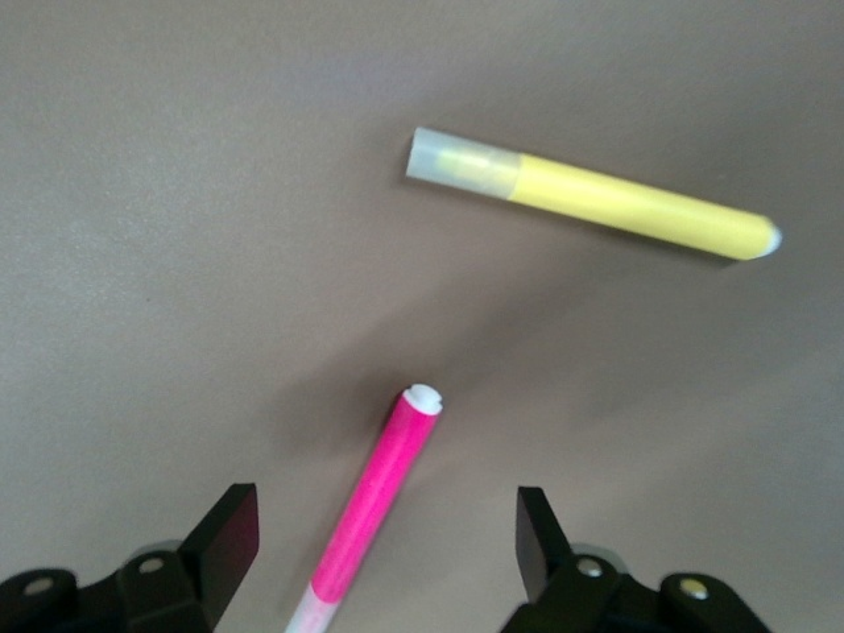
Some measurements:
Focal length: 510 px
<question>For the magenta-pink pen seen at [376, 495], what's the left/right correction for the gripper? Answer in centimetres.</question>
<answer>0.8cm left</answer>
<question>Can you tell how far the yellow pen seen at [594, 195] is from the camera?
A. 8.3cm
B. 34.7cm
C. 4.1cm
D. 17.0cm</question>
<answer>D.</answer>
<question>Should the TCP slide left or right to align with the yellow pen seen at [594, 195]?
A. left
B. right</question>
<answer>B.</answer>
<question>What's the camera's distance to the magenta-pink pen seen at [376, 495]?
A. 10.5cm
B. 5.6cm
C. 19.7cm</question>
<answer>C.</answer>
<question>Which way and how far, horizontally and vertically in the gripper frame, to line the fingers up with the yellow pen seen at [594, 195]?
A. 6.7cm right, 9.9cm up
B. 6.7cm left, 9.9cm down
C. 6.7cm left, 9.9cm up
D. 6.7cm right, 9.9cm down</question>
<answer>A.</answer>
